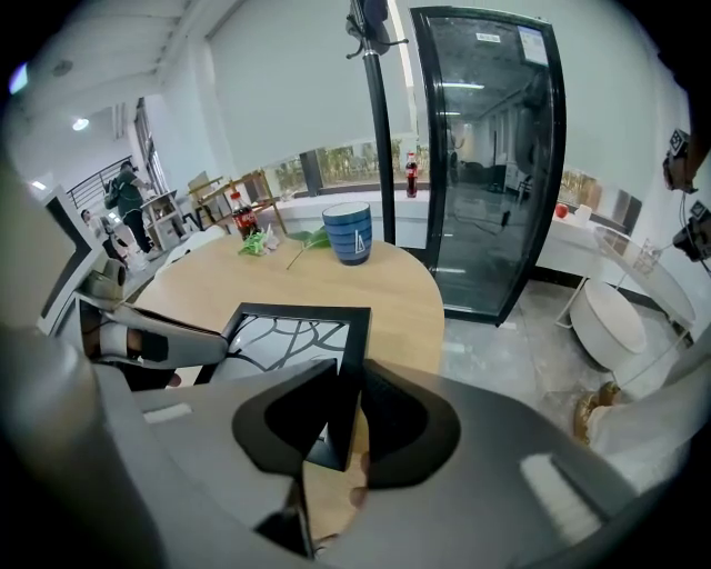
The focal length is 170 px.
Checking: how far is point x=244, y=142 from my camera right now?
1083 mm

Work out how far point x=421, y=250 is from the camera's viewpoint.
927 mm

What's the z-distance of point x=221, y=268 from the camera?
367 mm

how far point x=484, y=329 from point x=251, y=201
2123 mm

